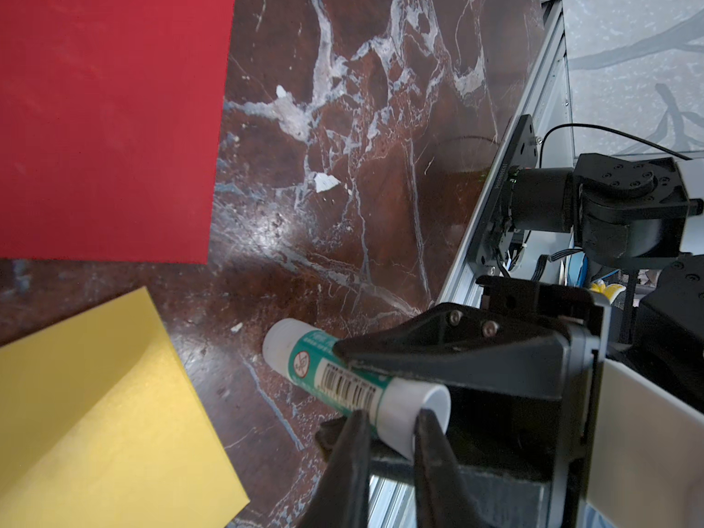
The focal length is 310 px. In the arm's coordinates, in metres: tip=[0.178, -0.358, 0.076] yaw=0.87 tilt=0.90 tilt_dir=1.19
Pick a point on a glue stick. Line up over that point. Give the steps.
Glue stick: at (302, 361)
Going straight down, the gripper lands at: (322, 381)
Offset right in the picture ≈ 0.002 m
Offset up in the picture ≈ 0.001 m
Picture right, in the arm's axes = (cos(yaw), sin(yaw)) = (cos(0.87), sin(0.87)) = (0.645, 0.764)
Picture up, in the arm's axes = (-sin(yaw), cos(yaw)) = (-0.764, 0.645)
Move = offset right * picture right + offset up * picture up = 0.002 * (0.645, 0.764) + 0.001 * (-0.764, 0.645) = (0.001, 0.002) m
Target = tip + move = (0.178, -0.358) + (0.001, 0.002) = (0.179, -0.356) m
Distance to move = sqrt(0.001^2 + 0.002^2) = 0.002 m
Lined up before moving (within 0.02 m)? 0.002 < 0.02, so yes
